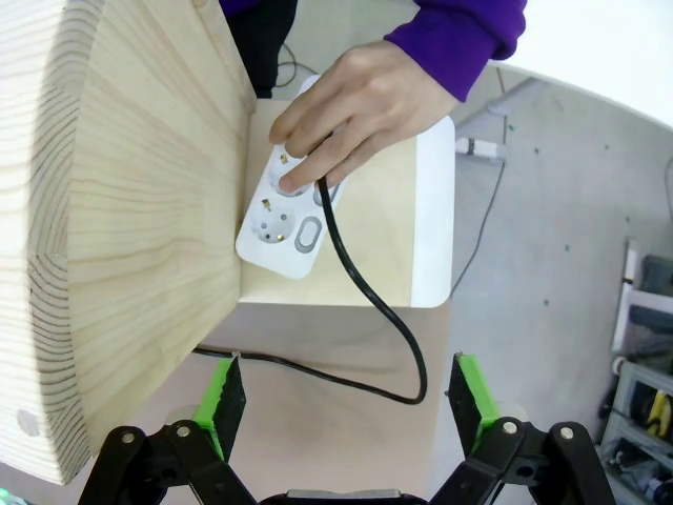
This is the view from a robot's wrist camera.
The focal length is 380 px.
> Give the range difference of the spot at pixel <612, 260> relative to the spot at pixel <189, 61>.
1.23 m.
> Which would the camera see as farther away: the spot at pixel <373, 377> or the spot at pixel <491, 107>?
The spot at pixel <491, 107>.
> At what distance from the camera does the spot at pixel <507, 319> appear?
1.38 m.
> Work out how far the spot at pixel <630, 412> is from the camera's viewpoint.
1.27 m.
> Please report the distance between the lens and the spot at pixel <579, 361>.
1.41 m.
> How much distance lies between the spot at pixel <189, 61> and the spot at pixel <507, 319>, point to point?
1.46 m.
